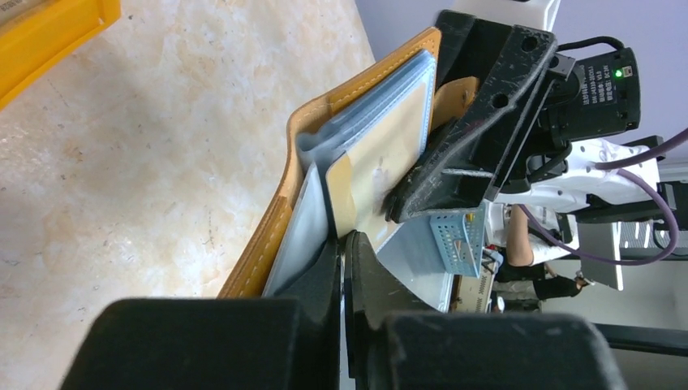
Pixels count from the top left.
[request] I need to know which is nearer the camera, the surface at (255, 67) or the surface at (26, 208).
a. the surface at (255, 67) b. the surface at (26, 208)
[reply] b
[request] How much more depth does the surface at (619, 218) have than the surface at (245, 76)?
a. 0.06 meters b. 0.04 meters c. 0.09 meters d. 0.15 meters
[reply] c
[request] The surface at (356, 58) or the surface at (232, 16): which one is nearer the camera?
a. the surface at (232, 16) b. the surface at (356, 58)
[reply] a
[request] How far from the surface at (255, 67) is the surface at (619, 218)?
a. 0.49 meters b. 1.01 meters
[reply] a
[request] So how far away from us is the surface at (593, 36) in this picture?
a. 0.57 meters b. 0.38 meters
[reply] a
[request] Let me check the distance from the surface at (232, 16) to the surface at (356, 58).
a. 0.28 meters b. 0.42 meters c. 0.63 meters d. 0.94 meters
[reply] a
